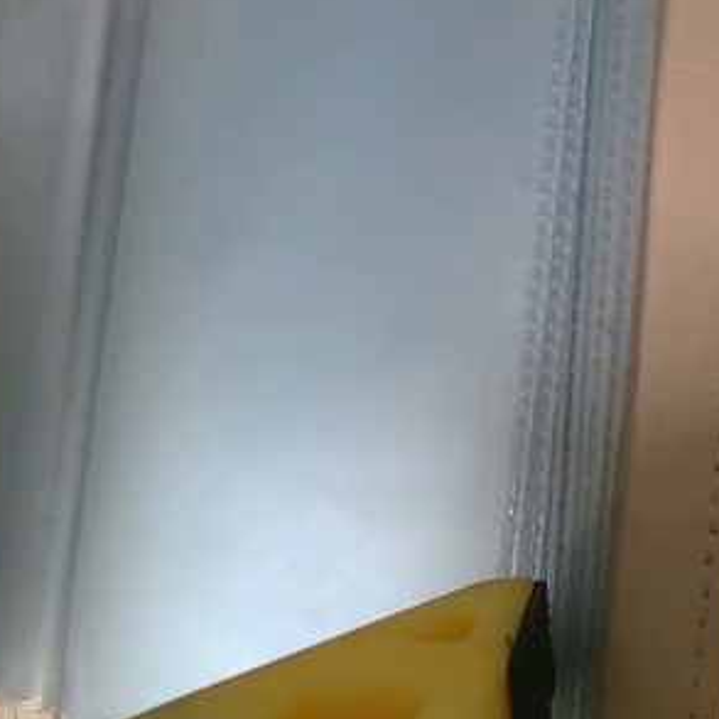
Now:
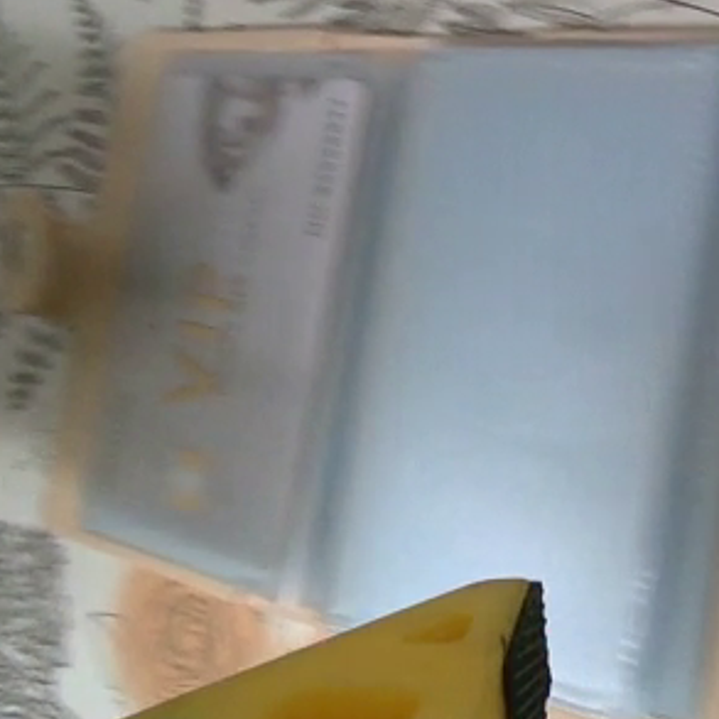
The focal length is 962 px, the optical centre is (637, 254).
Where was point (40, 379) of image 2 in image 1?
out of view
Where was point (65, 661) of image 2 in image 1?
out of view
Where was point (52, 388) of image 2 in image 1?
out of view
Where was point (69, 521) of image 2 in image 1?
out of view
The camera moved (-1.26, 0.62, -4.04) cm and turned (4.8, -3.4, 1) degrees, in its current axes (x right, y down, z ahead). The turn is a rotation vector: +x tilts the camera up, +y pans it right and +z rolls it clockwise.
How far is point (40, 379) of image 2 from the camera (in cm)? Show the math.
Same point in image 1: out of view, so can't triangulate
Estimated depth: about 20.5 cm
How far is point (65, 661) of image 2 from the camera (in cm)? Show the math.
Same point in image 1: out of view, so can't triangulate
Estimated depth: about 19.0 cm
